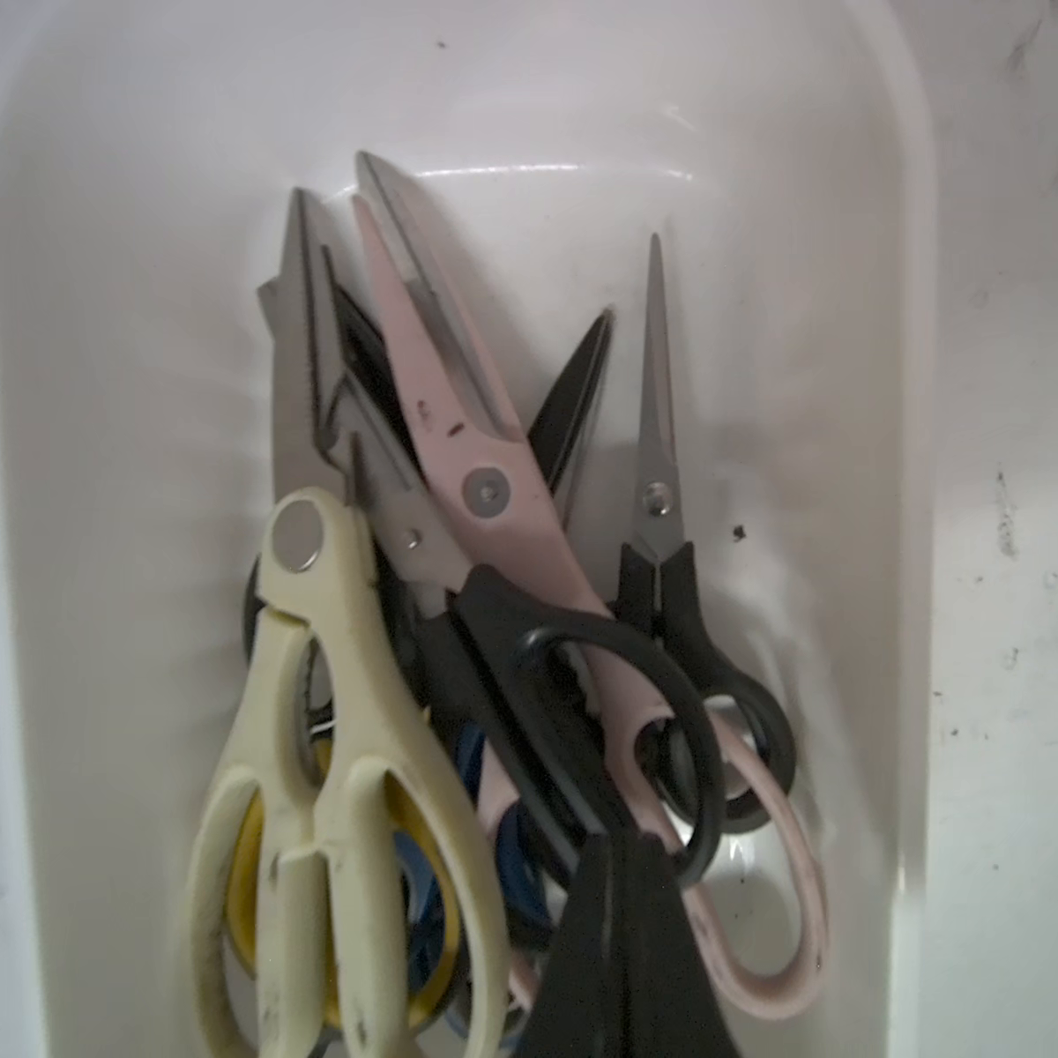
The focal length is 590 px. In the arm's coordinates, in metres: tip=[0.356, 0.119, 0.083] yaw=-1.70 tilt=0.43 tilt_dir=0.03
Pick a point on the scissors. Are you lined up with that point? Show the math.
Scissors: at (329, 850)
Where the gripper would land: (613, 864)
Error right in the image ≈ -0.059 m
Error up in the image ≈ -0.013 m, ignoring height (the point only appears above the landing spot because of the viewpoint)
Image right, in the arm's axes = (cos(yaw), sin(yaw)) = (cos(-1.70), sin(-1.70)) = (-0.129, -0.992)
Image up, in the arm's axes = (-sin(yaw), cos(yaw)) = (0.992, -0.129)
Move = error right × image right + error up × image up = -0.059 × (-0.129, -0.992) + (-0.013) × (0.992, -0.129) = (-0.005, 0.060) m
New position = tip + move = (0.356, 0.119) + (-0.005, 0.060) = (0.351, 0.179) m
Length of the move = √((-0.005)² + 0.060²) = 0.060 m
Lined up (within 0.02 m)? 0.060 ≥ 0.02, so no
